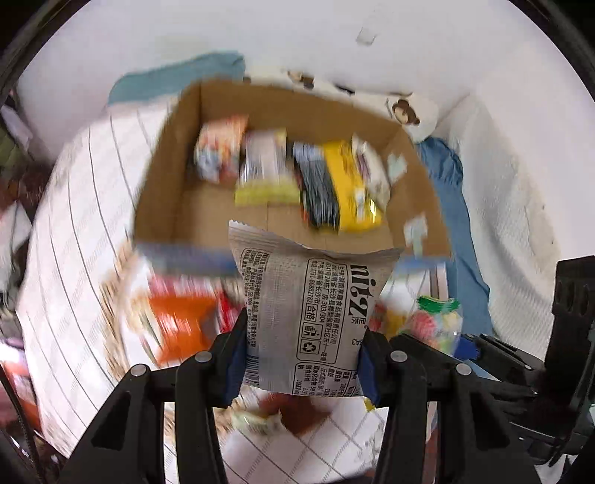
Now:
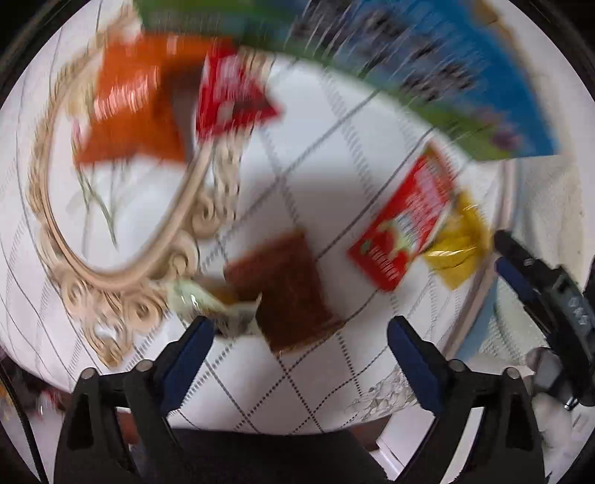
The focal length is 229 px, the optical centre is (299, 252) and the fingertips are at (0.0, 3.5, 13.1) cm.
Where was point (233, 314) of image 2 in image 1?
[269, 422]
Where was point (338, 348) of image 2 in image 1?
[333, 425]
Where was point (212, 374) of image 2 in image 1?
[263, 456]
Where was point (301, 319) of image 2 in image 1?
[305, 416]
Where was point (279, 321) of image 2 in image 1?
[294, 421]
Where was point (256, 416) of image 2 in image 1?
[296, 474]
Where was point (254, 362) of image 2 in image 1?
[286, 444]
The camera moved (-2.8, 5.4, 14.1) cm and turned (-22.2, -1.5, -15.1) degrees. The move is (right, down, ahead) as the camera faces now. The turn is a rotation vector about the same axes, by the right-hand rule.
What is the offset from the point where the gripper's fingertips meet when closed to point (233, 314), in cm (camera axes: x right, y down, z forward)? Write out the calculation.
Same point in image 1: (269, 422)
Lens distortion: too large to triangulate
Depth by eye ≈ 13.2 cm
Right of the camera ≈ -4.0 cm
Down from the camera ≈ 3.8 cm
Offset = (right, down, depth) - fingertips = (-4.0, 3.8, 13.2) - (0.0, 3.5, 13.1) = (-4.0, 0.3, 0.1) cm
Between the fingers? maybe
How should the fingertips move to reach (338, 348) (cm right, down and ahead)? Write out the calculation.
Same point in image 1: (333, 425)
Lens distortion: too large to triangulate
Depth by eye ≈ 17.3 cm
Right of the camera ≈ 3.2 cm
Down from the camera ≈ 7.8 cm
Offset = (right, down, depth) - fingertips = (3.2, 7.8, 17.3) - (0.0, 3.5, 13.1) = (3.2, 4.3, 4.2) cm
Between the fingers? no
